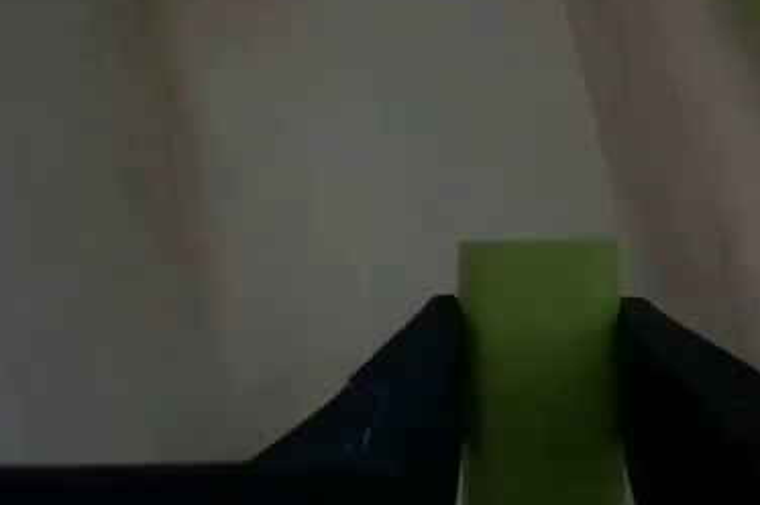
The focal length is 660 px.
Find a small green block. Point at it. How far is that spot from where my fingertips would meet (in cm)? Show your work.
Where the fingertips would meet: pixel (540, 323), depth ≈ 10.9 cm
Small green block: pixel (540, 351), depth ≈ 9.3 cm
Forward = object depth − fingertip depth = 9.3 − 10.9 = -1.6 cm
Right of the fingertips ≈ -0.1 cm
Down from the fingertips ≈ 0.1 cm
Distance = √(forward² + right² + down²) = √((-1.6)² + (-0.1)² + 0.1²) = 1.6 cm
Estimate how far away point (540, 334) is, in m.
0.093
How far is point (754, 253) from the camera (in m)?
0.191
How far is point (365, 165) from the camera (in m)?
0.186
